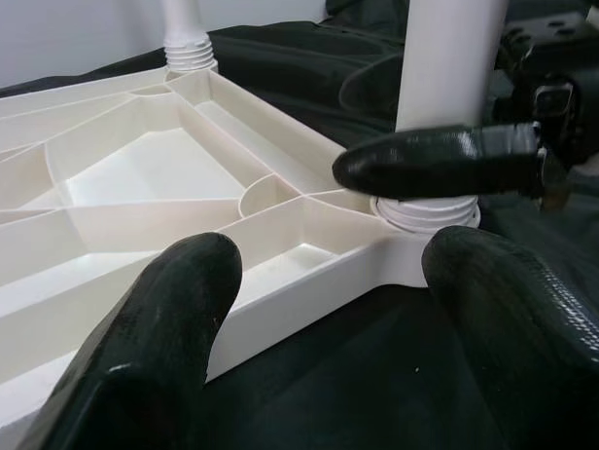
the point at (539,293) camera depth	6.2 centimetres
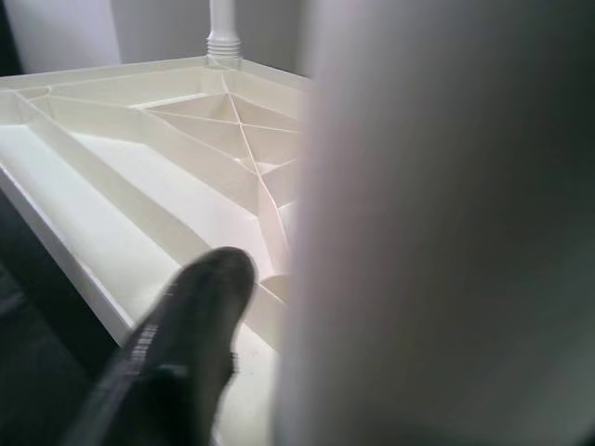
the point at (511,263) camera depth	6.5 centimetres
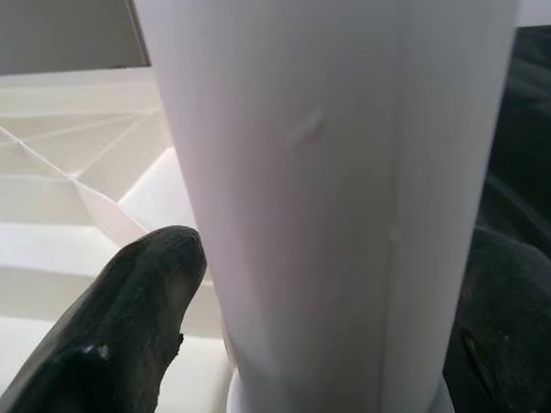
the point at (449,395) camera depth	8.5 centimetres
